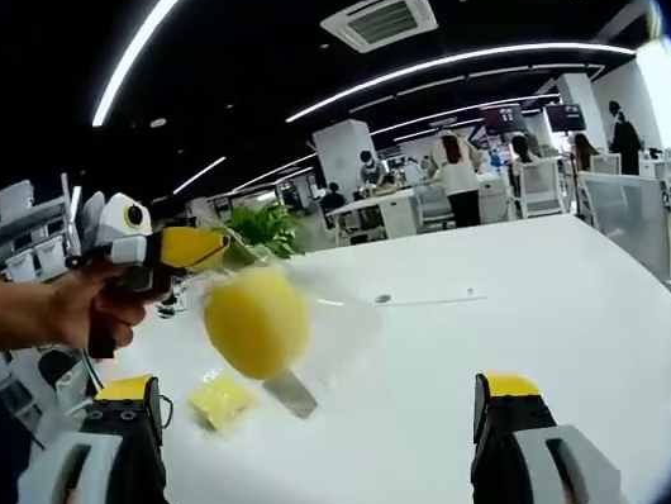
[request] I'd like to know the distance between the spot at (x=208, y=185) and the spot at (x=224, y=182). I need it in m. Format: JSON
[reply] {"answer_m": 0.42}
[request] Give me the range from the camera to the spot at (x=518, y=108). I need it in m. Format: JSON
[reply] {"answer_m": 2.32}
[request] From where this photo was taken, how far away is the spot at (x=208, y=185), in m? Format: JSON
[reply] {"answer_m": 5.35}
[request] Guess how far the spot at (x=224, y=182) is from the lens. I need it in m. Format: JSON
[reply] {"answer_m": 5.35}
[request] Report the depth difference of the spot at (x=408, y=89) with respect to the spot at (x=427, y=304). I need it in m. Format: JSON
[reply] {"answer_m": 3.84}
